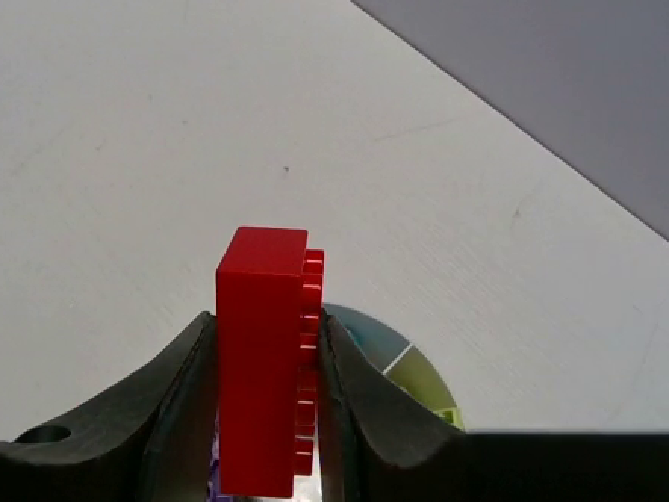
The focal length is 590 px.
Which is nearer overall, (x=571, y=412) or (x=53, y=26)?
(x=571, y=412)

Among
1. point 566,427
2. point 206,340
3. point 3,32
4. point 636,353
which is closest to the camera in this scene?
point 206,340

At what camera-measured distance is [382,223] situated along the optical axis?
433 mm

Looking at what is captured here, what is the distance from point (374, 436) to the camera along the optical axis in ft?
0.247

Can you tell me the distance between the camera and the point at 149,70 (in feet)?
1.557

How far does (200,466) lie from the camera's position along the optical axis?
0.350 ft

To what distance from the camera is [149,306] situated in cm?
38.3

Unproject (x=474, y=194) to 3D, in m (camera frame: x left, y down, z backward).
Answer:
(-0.104, -0.042, -0.455)

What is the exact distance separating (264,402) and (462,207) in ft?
1.084

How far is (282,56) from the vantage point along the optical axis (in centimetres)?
49.7

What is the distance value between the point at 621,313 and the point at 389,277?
0.163 meters

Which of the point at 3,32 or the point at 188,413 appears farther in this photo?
the point at 3,32

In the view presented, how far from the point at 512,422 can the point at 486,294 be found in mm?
88

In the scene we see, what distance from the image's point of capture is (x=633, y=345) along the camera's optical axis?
0.413m

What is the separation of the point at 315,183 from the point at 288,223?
0.040 meters

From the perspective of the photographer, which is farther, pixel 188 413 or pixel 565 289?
pixel 565 289

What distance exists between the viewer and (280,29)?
1.674 ft

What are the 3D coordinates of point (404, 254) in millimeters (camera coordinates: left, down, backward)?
(-49, 3, -423)

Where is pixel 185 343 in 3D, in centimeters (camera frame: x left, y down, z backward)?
(3.0, 1.9, -11.8)

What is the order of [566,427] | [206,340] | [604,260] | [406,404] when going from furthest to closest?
[604,260] > [566,427] > [206,340] > [406,404]

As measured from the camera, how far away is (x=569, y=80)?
17.19 inches

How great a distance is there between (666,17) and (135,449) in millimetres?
404

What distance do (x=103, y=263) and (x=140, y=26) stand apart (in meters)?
0.225
